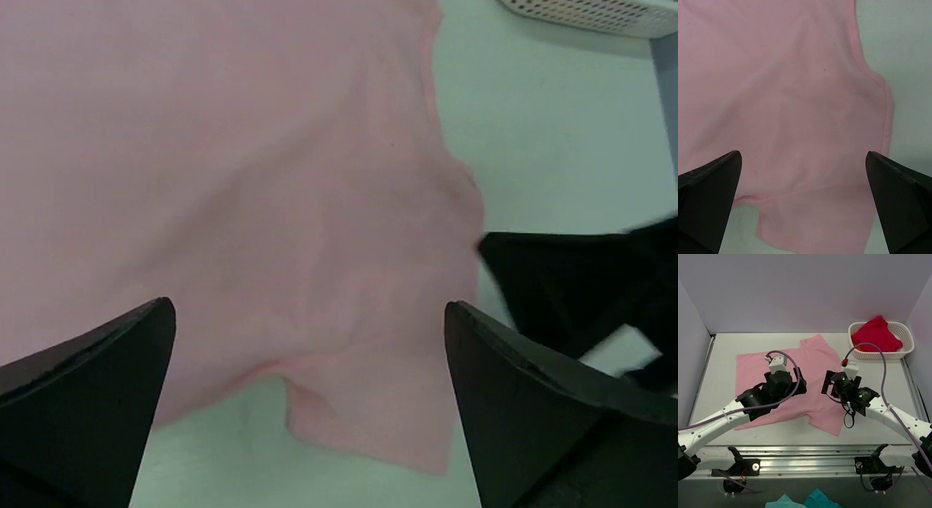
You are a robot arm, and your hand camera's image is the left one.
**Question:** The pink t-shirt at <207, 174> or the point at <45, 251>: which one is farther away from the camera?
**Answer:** the pink t-shirt at <207, 174>

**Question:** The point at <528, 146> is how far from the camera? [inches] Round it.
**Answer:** roughly 20 inches

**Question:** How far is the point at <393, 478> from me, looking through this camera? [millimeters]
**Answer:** roughly 394 millimeters

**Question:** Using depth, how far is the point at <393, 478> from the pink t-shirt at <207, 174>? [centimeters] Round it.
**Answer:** roughly 29 centimeters

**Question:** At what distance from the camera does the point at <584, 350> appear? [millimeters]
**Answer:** roughly 196 millimeters

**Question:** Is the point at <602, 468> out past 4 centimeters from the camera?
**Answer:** yes

